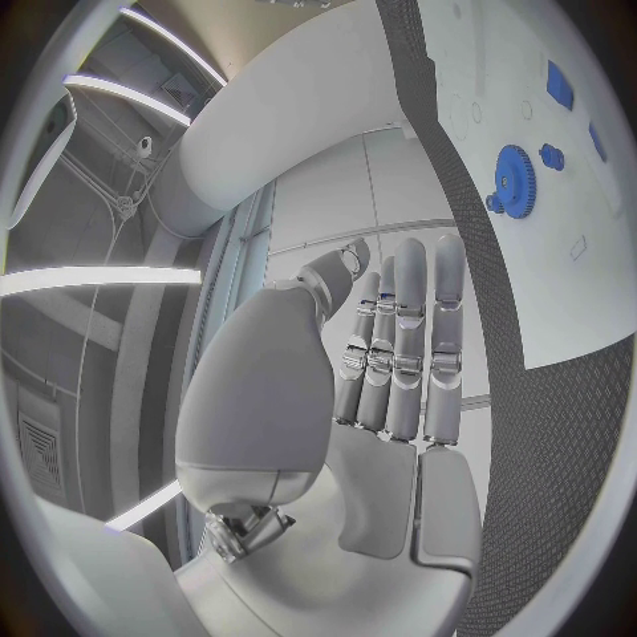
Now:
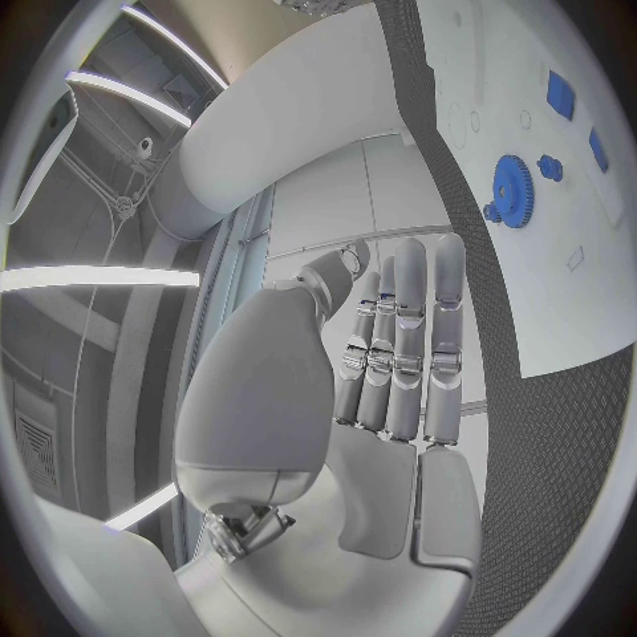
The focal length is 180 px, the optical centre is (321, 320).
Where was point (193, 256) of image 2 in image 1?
[194, 254]
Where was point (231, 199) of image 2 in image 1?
[232, 196]
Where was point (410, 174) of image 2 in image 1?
[412, 168]
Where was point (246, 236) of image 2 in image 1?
[247, 233]
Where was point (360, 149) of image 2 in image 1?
[361, 143]
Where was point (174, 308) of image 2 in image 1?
[176, 306]
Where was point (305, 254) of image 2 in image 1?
[307, 249]
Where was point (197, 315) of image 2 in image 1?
[199, 312]
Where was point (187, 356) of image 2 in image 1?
[190, 353]
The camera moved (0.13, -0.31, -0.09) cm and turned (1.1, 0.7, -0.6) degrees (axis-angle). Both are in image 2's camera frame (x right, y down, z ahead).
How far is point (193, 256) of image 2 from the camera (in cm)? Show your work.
In image 1: (194, 254)
Lens distortion: too large to triangulate
Estimated depth ~ 175.7 cm
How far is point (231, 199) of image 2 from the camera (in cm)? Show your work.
In image 1: (232, 196)
Lens distortion: too large to triangulate
Estimated depth ~ 139.2 cm
